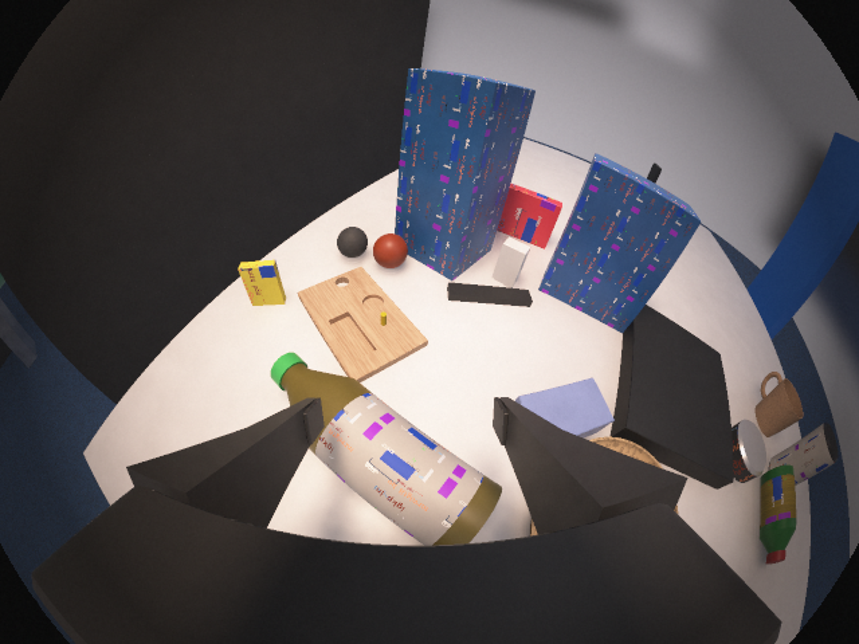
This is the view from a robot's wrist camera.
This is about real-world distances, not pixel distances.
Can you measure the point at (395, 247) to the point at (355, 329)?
Approximately 107 mm
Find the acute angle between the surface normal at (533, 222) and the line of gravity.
Approximately 90 degrees
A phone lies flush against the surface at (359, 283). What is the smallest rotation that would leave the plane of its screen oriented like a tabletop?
Approximately 0 degrees
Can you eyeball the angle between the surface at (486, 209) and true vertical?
Approximately 0 degrees
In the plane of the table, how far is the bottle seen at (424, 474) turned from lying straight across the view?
Approximately 37 degrees
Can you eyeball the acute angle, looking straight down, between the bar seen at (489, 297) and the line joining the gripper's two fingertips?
Approximately 0 degrees
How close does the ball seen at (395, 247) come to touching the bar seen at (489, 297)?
Approximately 59 mm
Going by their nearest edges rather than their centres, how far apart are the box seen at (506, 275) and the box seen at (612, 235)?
Approximately 30 mm
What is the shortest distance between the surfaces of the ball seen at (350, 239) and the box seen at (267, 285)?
Approximately 88 mm
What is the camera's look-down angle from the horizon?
Approximately 49 degrees
